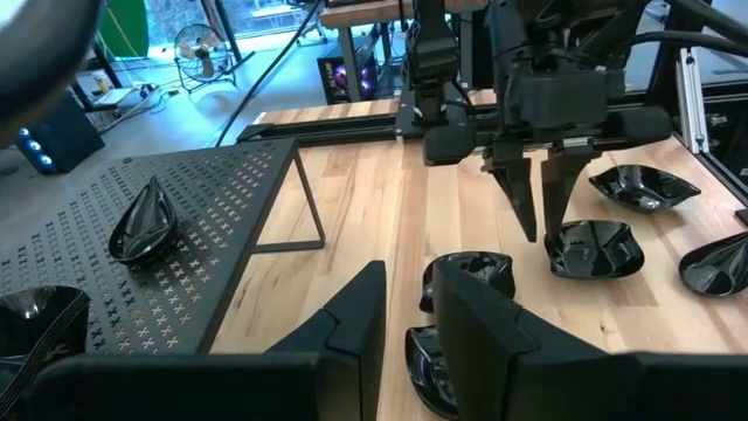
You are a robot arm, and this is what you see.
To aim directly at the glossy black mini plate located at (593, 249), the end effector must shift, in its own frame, down.
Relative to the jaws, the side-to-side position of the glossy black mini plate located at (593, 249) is 21.3 cm right.
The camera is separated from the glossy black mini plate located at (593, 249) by 38.8 cm.
